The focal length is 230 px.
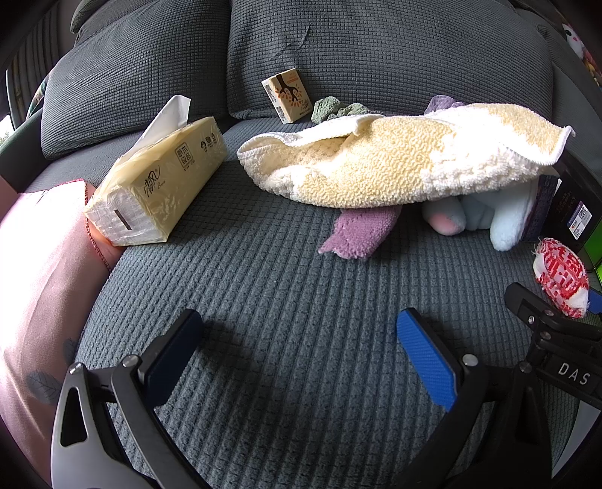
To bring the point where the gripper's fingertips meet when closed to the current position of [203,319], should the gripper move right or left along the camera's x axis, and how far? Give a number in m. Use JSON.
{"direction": "left", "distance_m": 0.049}

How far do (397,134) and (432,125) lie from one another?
0.70 inches

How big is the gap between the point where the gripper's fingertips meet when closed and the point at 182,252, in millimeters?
82

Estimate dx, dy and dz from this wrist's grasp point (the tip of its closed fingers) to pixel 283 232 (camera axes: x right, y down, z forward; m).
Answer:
(-0.010, -0.043, 0.011)

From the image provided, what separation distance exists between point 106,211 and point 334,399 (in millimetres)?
178

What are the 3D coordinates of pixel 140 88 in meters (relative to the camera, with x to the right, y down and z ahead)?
(-0.256, -0.251, 0.235)

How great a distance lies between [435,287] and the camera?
11.0 centimetres

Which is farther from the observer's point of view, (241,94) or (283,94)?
(241,94)

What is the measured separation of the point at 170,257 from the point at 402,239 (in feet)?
0.485

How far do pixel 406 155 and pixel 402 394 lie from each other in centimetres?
10.6

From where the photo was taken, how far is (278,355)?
0.093m

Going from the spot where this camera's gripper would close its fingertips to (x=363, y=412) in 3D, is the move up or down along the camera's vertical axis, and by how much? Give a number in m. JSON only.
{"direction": "down", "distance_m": 0.034}

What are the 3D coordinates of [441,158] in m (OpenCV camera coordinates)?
(0.060, -0.038, 0.081)

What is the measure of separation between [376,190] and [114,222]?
173 mm

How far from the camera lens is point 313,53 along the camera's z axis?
0.767 ft

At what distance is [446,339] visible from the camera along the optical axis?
91 millimetres

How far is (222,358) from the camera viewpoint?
0.302ft

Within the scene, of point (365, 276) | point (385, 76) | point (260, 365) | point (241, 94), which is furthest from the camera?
point (241, 94)

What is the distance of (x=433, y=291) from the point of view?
109mm

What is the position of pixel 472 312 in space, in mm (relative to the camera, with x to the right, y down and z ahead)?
(95, 37, 98)

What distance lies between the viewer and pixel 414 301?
0.350ft

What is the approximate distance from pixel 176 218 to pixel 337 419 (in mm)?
149

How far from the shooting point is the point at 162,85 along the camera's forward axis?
241 millimetres

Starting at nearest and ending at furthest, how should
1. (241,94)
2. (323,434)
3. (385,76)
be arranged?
(323,434)
(385,76)
(241,94)

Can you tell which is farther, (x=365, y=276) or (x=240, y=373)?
(x=365, y=276)

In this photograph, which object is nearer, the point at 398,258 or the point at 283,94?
the point at 398,258

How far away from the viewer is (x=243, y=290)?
0.115m
